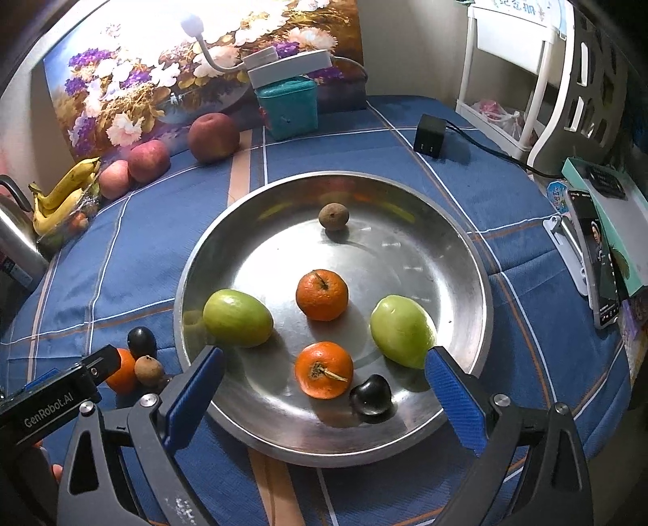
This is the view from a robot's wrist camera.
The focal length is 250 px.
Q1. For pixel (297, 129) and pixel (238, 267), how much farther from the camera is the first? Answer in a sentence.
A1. It's 4.0 inches deeper.

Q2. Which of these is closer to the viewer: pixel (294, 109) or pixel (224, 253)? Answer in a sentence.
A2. The closer one is pixel (224, 253).

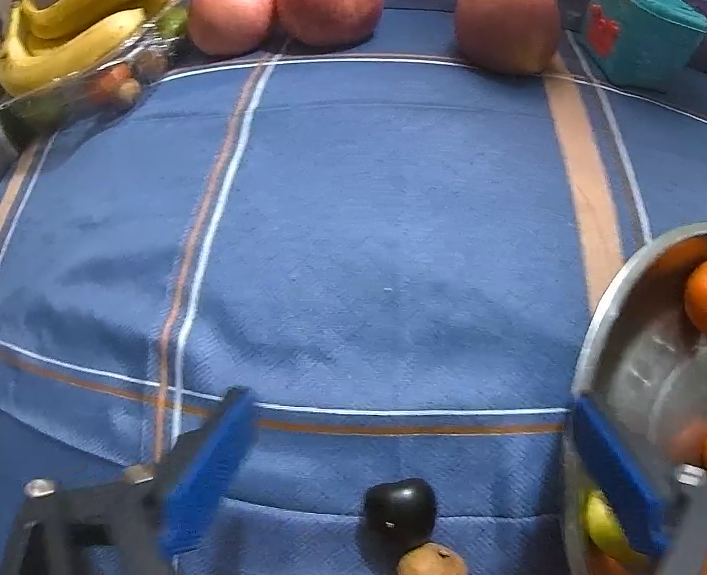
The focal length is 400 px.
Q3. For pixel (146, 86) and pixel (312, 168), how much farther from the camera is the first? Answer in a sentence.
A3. It's 1.8 inches deeper.

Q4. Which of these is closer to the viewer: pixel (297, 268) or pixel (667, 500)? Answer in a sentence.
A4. The closer one is pixel (667, 500).

